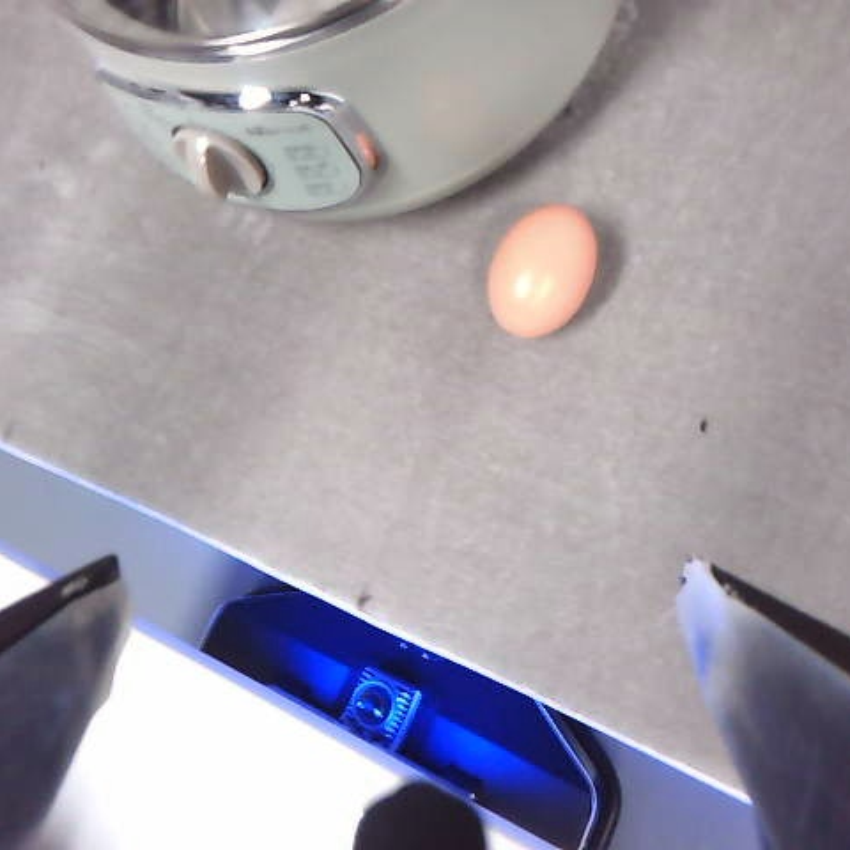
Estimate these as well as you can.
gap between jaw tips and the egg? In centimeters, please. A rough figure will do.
22 cm
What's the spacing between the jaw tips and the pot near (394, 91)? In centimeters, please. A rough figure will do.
21 cm
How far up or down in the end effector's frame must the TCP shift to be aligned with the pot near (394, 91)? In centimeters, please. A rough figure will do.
up 8 cm
